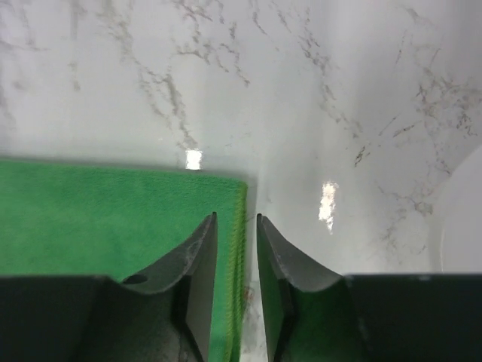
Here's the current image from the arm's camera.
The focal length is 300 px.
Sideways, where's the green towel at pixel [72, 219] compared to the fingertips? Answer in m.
Maybe 0.125 metres left.
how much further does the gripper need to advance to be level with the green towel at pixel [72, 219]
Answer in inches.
1.7 inches in the pointing direction.
